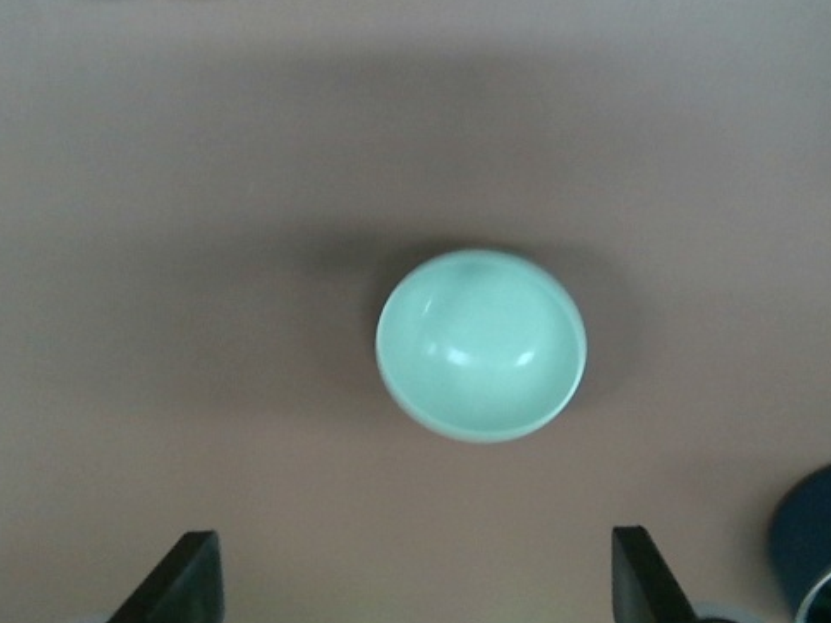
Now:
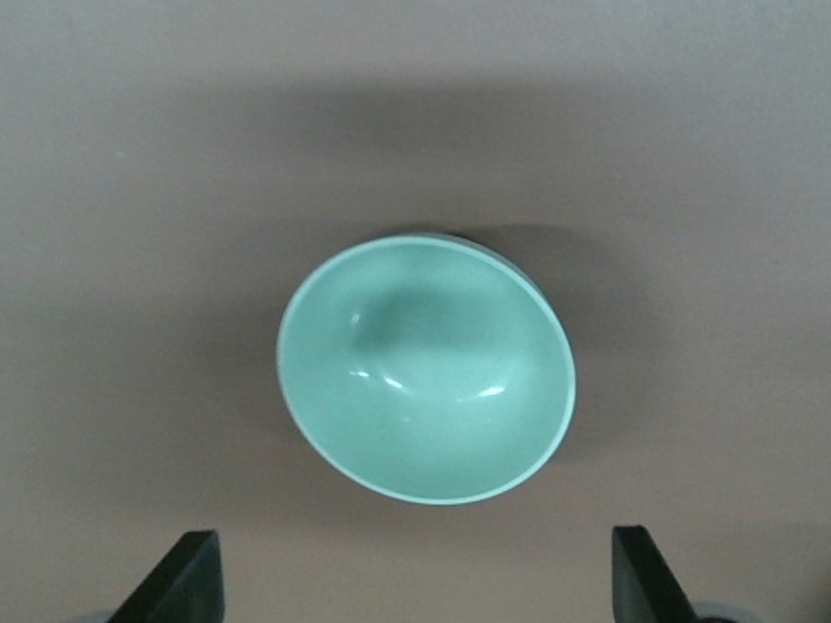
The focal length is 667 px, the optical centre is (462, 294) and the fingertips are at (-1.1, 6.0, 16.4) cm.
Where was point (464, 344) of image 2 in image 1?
[503, 327]
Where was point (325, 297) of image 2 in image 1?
[409, 294]
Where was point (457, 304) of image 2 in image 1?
[501, 299]
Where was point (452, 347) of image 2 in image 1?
[495, 330]
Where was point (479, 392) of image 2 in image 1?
[513, 362]
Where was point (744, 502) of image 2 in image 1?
[701, 439]
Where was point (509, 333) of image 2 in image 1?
[537, 320]
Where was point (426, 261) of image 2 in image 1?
[482, 270]
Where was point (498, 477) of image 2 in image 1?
[525, 419]
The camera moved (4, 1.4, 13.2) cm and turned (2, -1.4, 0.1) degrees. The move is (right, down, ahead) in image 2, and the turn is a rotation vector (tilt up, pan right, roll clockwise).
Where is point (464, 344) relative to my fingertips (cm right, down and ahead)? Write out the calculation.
Match in image 1: (503, 327)
Lens distortion: small
With the camera's turn undone = (503, 327) rotated by (-2, 1.4, -0.1) degrees = (520, 350)
Shift in x = 520 - 464 = 56 px
Pixels from centre = 520 - 462 = 58 px
Depth = (focal length * move right - pixels from centre * move ahead) / shift = (667 * 4 - 58 * 13.2) / 56 = (2668 - 765.6) / 56 = 1902.4 / 56 = 34.0 cm
Right of the camera = (x - centre x) * depth / focal length = (464 - 462) * 34.0 / 667 = 0.1 cm
Down from the camera = (y - centre y) * depth / focal length = (344 - 294) * 34.0 / 667 = 2.5 cm
From the fingertips = (right, down, depth) - fingertips = (0.1, 2.5, 34.0) - (-1.1, 6.0, 16.4) = (1.2, -3.5, 17.6) cm
Would closing now pinch that exact spot? no
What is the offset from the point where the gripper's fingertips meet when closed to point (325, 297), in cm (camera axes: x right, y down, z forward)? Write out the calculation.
Match in image 1: (409, 294)
Lens distortion: small
With the camera's turn undone = (409, 294) rotated by (-2, 1.4, -0.1) degrees = (425, 317)
Shift in x = 425 - 325 = 100 px
Pixels from centre = 425 - 462 = -37 px
Depth = (focal length * move right - pixels from centre * move ahead) / shift = (667 * 4 - (-37) * 13.2) / 100 = (2668 - (-488.4)) / 100 = 3156.4 / 100 = 31.6 cm
Right of the camera = (x - centre x) * depth / focal length = (325 - 462) * 31.6 / 667 = -6.5 cm
Down from the camera = (y - centre y) * depth / focal length = (297 - 294) * 31.6 / 667 = 0.1 cm
From the fingertips = (right, down, depth) - fingertips = (-6.5, 0.1, 31.6) - (-1.1, 6.0, 16.4) = (-5.4, -5.9, 15.2) cm
Would closing now pinch that exact spot? no
